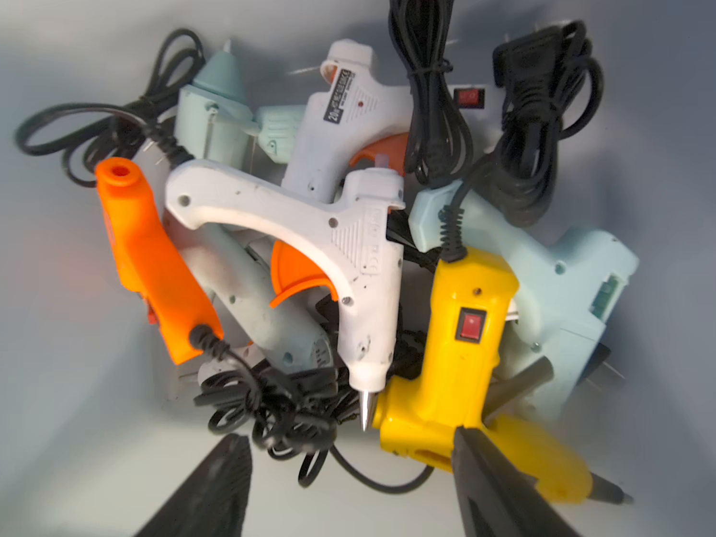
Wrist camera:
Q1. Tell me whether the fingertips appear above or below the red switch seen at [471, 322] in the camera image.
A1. below

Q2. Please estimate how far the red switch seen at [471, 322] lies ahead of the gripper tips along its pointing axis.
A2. 5 cm

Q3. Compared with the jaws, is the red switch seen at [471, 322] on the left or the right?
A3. right

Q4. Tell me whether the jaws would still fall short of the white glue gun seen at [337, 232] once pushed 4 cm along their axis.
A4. yep

